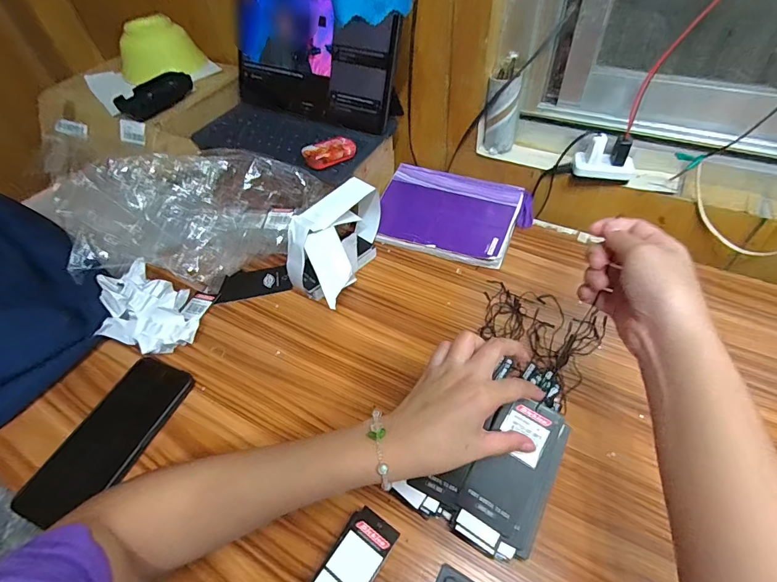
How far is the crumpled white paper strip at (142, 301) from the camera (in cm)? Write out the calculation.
Endpoints: (95, 333), (196, 332)
Real size: about 12.3 cm
Apparent size = sqrt((196 - 95)^2 + (333 - 332)^2) = 101 px
Focal length: about 400 px
Depth = focal length * real size / apparent size = 400 * 12.3 / 101 = 48.7 cm
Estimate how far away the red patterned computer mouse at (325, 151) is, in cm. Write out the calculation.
Endpoints: (304, 161), (356, 145)
Real size: about 7.2 cm
Apparent size = sqrt((356 - 304)^2 + (161 - 145)^2) = 54 px
Depth = focal length * real size / apparent size = 400 * 7.2 / 54 = 53.3 cm
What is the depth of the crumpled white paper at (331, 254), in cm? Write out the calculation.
Endpoints: (373, 186), (294, 287)
Real size: about 16.6 cm
Apparent size = sqrt((373 - 294)^2 + (287 - 186)^2) = 128 px
Depth = focal length * real size / apparent size = 400 * 16.6 / 128 = 51.9 cm
